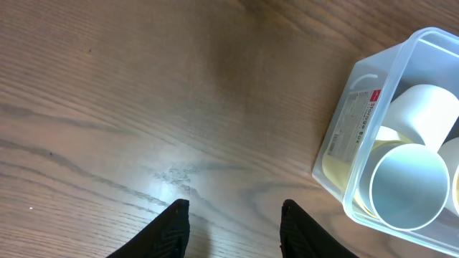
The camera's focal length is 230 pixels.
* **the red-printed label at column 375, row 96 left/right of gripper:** right
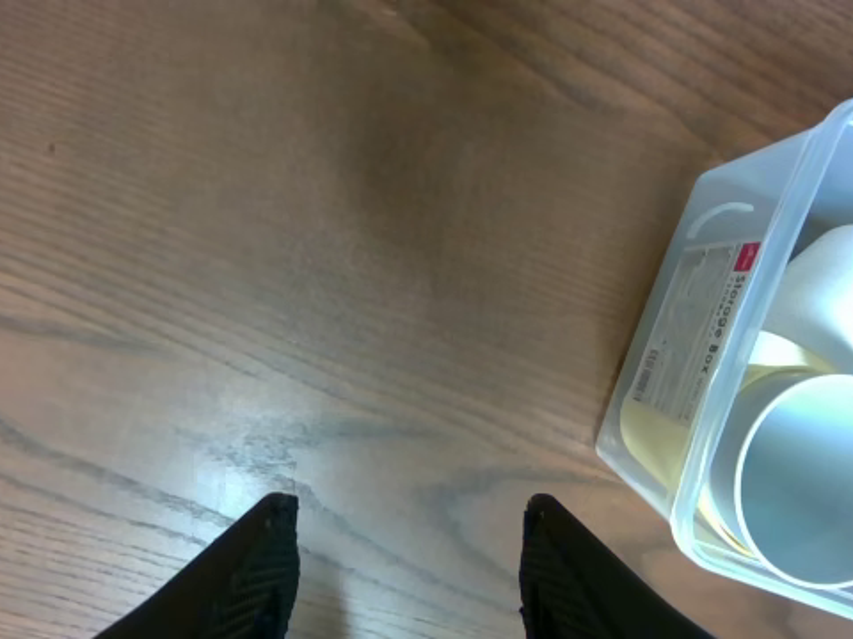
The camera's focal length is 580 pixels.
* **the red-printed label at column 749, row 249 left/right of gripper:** right
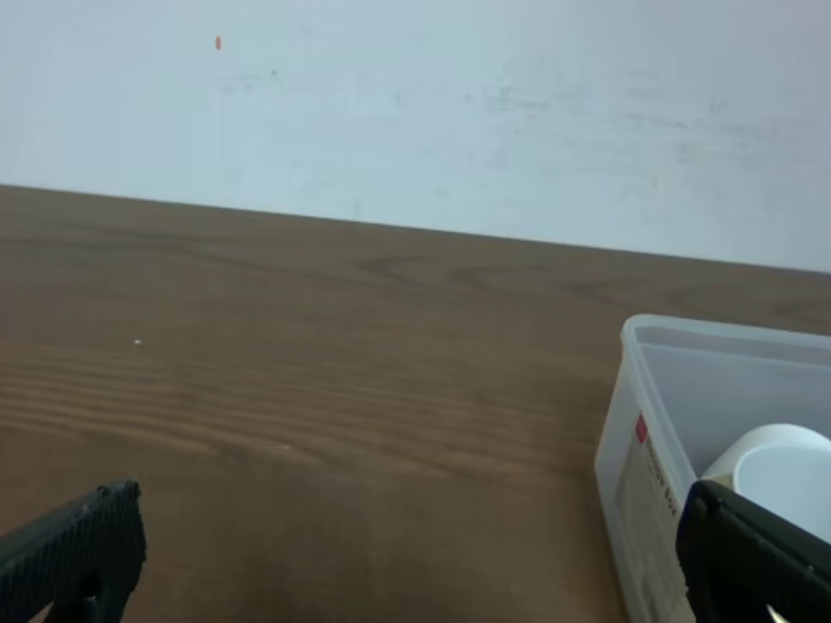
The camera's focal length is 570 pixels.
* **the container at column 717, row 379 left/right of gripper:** right
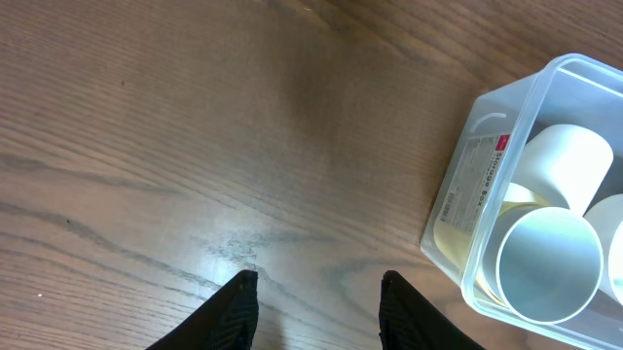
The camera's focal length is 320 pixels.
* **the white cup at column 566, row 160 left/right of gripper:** right
